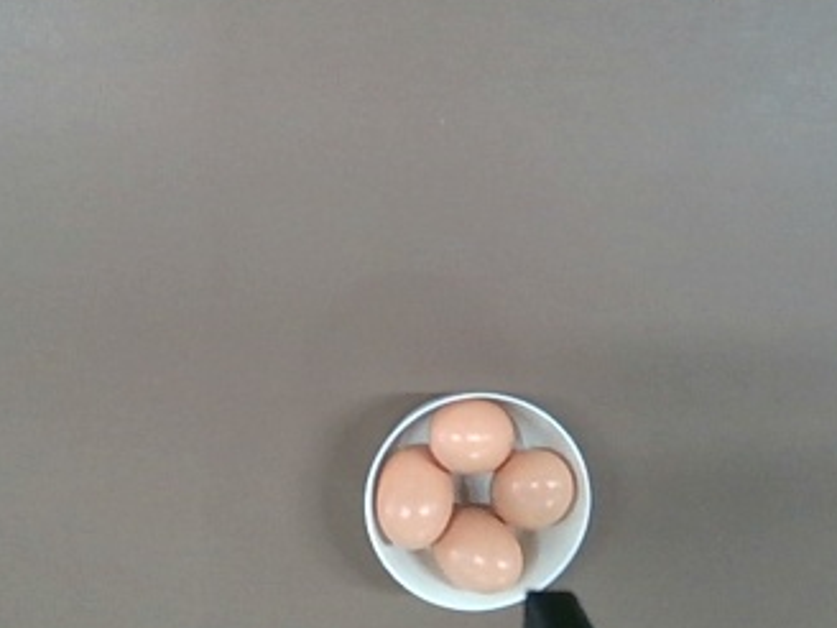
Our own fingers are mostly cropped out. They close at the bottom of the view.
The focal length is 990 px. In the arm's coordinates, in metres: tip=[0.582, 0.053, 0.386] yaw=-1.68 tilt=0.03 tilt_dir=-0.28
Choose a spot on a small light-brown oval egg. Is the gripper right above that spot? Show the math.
Small light-brown oval egg: at (481, 552)
Where the gripper would land: (277, 302)
Gap right in the picture ~ 0.104 m
Gap up in the picture ~ -0.126 m
Picture right, in the arm's axes = (cos(yaw), sin(yaw)) = (cos(-1.68), sin(-1.68)) = (-0.109, -0.994)
Picture up, in the arm's axes = (-sin(yaw), cos(yaw)) = (0.994, -0.109)
Move = gap right * picture right + gap up * picture up = 0.104 * (-0.109, -0.994) + (-0.126) * (0.994, -0.109) = (-0.137, -0.090) m
New position = tip + move = (0.582, 0.053) + (-0.137, -0.090) = (0.445, -0.037) m
Length of the move = sqrt((-0.137)**2 + (-0.090)**2) = 0.164 m
Lined up (within 0.02 m)? 0.164 >= 0.02, so no
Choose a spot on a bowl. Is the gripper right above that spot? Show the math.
Bowl: at (547, 552)
Where the gripper would land: (277, 302)
Gap right in the picture ~ 0.142 m
Gap up in the picture ~ -0.133 m
Picture right, in the arm's axes = (cos(yaw), sin(yaw)) = (cos(-1.68), sin(-1.68)) = (-0.109, -0.994)
Picture up, in the arm's axes = (-sin(yaw), cos(yaw)) = (0.994, -0.109)
Move = gap right * picture right + gap up * picture up = 0.142 * (-0.109, -0.994) + (-0.133) * (0.994, -0.109) = (-0.148, -0.127) m
New position = tip + move = (0.582, 0.053) + (-0.148, -0.127) = (0.434, -0.074) m
Length of the move = sqrt((-0.148)**2 + (-0.127)**2) = 0.195 m
Lined up (within 0.02 m)? 0.195 >= 0.02, so no
